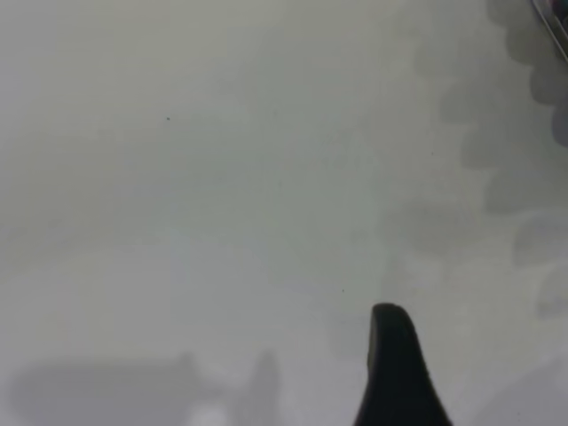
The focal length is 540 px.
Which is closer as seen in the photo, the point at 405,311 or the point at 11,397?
the point at 11,397

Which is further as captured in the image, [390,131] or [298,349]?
[390,131]

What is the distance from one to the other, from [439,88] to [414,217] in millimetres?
106

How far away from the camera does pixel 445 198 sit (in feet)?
1.229

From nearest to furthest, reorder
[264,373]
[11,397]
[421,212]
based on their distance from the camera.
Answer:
[11,397] < [264,373] < [421,212]

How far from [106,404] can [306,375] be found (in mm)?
109

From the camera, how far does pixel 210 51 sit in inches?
14.21

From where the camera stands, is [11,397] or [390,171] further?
[390,171]

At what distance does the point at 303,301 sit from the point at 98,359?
0.118 metres

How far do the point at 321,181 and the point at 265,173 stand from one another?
0.123ft

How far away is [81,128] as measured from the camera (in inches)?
12.71

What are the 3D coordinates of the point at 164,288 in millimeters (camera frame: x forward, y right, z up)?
(308, -71, -39)

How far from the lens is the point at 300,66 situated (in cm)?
37.6

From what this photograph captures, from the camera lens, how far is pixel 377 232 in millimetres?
354

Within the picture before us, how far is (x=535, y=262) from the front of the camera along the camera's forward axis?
379 mm

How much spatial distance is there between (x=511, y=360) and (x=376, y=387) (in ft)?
0.974

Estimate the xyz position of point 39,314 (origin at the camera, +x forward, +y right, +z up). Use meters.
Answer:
(0.287, -0.131, -0.050)

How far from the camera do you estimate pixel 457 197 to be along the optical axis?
378 millimetres

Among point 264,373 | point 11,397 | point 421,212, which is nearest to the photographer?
point 11,397

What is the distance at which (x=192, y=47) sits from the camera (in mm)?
358

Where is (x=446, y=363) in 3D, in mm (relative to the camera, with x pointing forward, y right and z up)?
(340, 97, -90)

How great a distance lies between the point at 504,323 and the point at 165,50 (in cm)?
28.3

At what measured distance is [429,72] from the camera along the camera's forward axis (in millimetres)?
403
